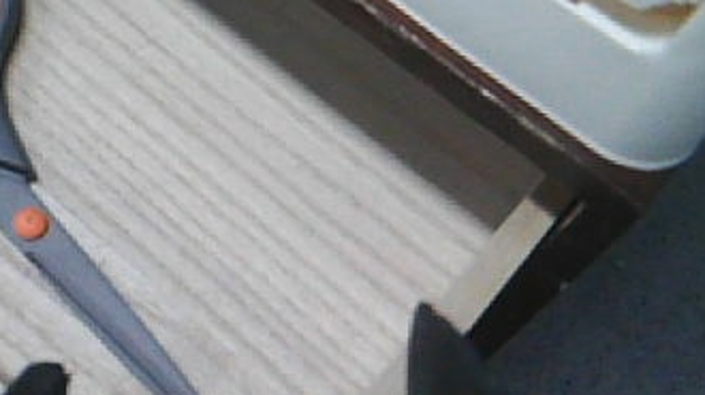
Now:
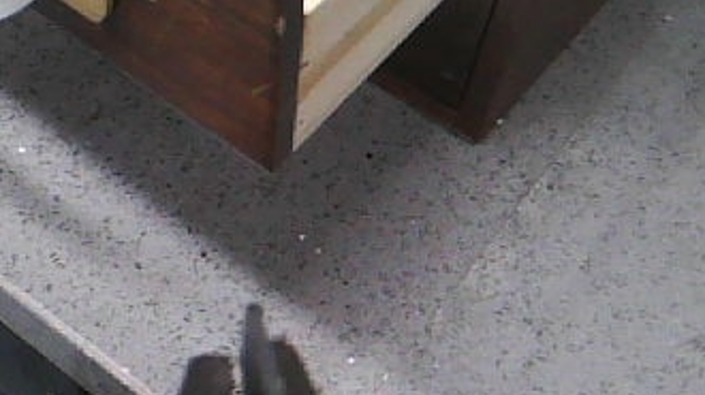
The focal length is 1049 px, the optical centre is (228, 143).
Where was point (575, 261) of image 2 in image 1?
out of view
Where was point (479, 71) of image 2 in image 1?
hidden
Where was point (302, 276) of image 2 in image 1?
out of view
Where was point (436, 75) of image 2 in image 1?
hidden
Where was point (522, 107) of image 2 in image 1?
hidden
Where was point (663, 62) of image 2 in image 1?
[611, 317]
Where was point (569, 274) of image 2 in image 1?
out of view
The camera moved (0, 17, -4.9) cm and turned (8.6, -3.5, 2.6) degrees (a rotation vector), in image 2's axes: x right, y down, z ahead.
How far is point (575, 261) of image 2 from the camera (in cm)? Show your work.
In image 1: out of view, so can't triangulate
Depth by eye ≈ 41.3 cm
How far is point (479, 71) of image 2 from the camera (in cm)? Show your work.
In image 1: hidden, so can't triangulate
Depth by eye ≈ 41.4 cm
